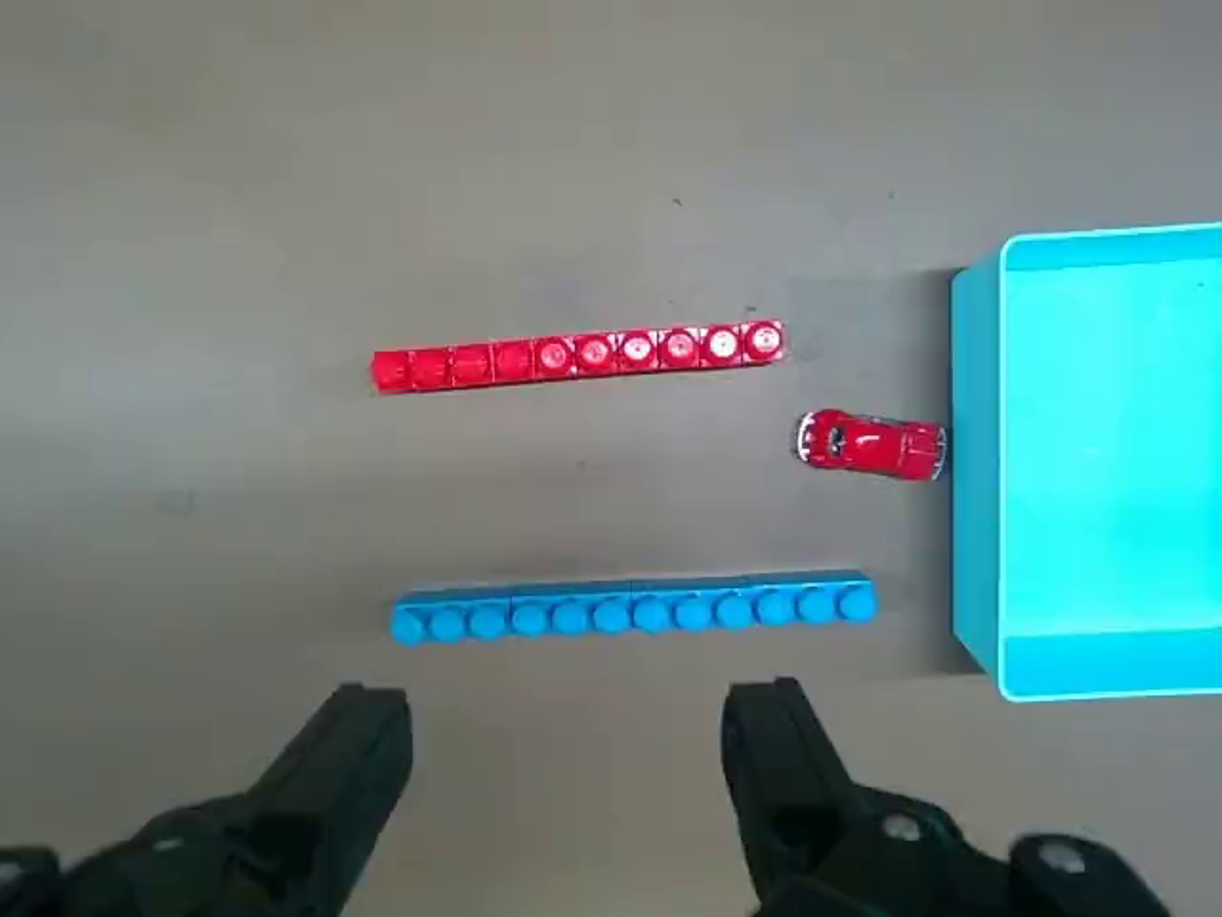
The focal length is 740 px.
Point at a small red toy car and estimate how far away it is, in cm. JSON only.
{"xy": [905, 449], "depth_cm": 57.4}
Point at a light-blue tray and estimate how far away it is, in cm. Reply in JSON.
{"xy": [1083, 333], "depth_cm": 57.6}
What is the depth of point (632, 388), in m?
0.596
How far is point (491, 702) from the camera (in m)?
0.630
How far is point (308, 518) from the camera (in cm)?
61.7
